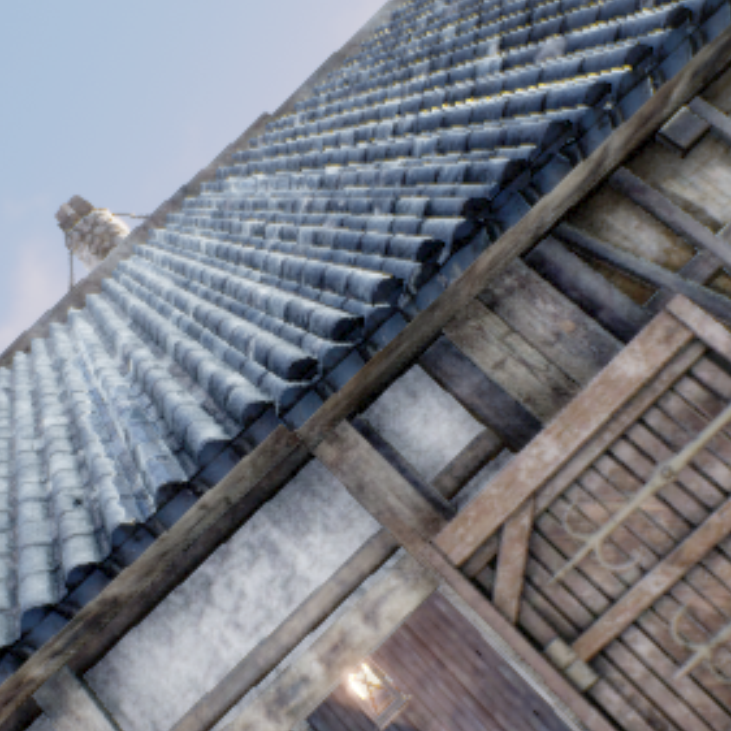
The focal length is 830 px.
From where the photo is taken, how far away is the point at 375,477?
3071 millimetres

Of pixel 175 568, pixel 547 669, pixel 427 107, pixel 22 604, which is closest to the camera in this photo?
pixel 22 604

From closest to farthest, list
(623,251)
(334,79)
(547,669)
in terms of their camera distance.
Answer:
(547,669) < (623,251) < (334,79)

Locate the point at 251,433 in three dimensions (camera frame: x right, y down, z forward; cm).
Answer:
(-37, 22, 260)

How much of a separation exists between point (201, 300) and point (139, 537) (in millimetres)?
1756

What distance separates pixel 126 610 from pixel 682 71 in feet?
8.96

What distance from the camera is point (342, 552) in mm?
3051

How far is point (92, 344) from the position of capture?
4.89m

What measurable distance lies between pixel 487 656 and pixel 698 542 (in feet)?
18.4

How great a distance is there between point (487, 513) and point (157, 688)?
1354 millimetres

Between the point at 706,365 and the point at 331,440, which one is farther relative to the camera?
the point at 331,440

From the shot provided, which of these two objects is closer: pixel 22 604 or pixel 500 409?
pixel 22 604

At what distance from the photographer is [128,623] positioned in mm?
2967

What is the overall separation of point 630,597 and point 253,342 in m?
1.50

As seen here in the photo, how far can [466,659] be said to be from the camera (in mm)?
7867

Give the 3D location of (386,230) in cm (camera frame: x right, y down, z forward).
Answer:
(6, -49, 313)

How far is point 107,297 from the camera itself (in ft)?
20.2

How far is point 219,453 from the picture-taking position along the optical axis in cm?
256

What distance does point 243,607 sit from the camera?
9.86ft

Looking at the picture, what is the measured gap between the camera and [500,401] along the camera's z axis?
3162mm

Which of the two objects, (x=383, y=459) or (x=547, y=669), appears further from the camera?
(x=383, y=459)

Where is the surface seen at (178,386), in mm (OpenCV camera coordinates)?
(-765, 88, 3278)

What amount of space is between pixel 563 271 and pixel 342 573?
1.42m
